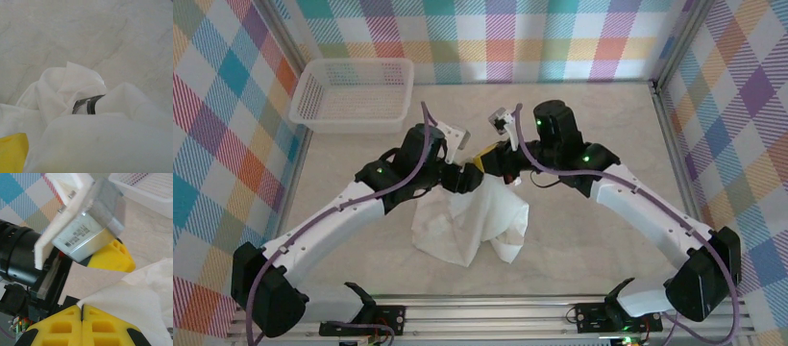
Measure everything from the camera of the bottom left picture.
Prompt: Find which of point (15, 299) and the basket seen at (160, 187) lies farther from the camera. Return JSON.
Response: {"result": "basket seen at (160, 187)"}

Prompt: Could you work out the distance between point (147, 187) and the basket seen at (160, 187)? Use metres. Round it. Return JSON.
Response: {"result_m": 0.05}

Prompt: distance camera point (136, 265)
Use metres. Round it. Return JSON.
Response: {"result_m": 0.42}

Prompt: Checking: how far is point (15, 299) from point (97, 223)? Use metres. Round it. Return JSON.
Response: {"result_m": 0.41}

Prompt: Which has the larger distance to the camera, point (147, 187) or point (97, 223)? Return JSON.
Response: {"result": "point (147, 187)"}

